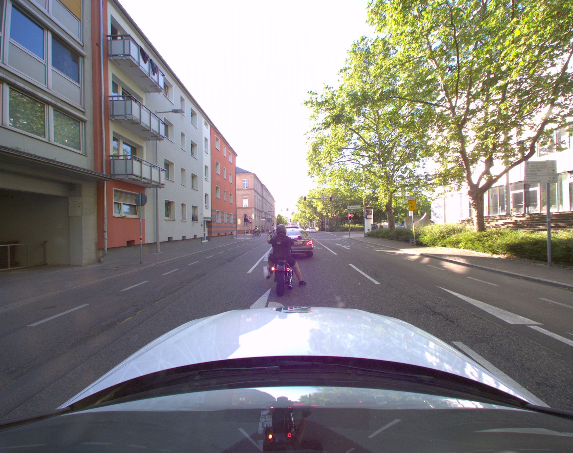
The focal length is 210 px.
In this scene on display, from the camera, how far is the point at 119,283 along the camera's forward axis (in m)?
6.40

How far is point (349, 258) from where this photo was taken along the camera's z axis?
33.2ft

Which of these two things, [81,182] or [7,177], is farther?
[81,182]

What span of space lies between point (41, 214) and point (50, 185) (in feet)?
6.28

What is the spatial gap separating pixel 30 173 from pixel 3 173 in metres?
0.60

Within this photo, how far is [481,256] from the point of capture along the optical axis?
943 cm

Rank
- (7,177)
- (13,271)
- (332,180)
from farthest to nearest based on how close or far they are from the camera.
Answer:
(332,180) → (13,271) → (7,177)

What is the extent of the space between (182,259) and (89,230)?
3.93 m

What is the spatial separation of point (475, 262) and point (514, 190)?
2033cm

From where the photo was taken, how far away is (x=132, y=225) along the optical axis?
11.3m

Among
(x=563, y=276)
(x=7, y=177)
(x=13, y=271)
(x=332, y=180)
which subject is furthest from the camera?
(x=332, y=180)

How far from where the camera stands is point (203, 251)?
14.8m

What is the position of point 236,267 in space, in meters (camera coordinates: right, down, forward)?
(-2.14, 1.65, 8.51)

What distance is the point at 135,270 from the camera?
857 cm

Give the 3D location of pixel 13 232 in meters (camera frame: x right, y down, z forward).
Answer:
(-11.73, 0.31, 9.09)

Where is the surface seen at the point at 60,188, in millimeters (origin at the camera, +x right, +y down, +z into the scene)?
(-9170, -1437, 8533)

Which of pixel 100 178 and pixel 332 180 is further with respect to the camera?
pixel 332 180

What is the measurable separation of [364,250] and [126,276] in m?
11.8

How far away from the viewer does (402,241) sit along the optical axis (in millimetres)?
17514

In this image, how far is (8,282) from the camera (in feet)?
20.8

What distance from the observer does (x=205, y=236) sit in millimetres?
22068

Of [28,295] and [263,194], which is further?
[263,194]

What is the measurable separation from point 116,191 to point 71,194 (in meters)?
1.92
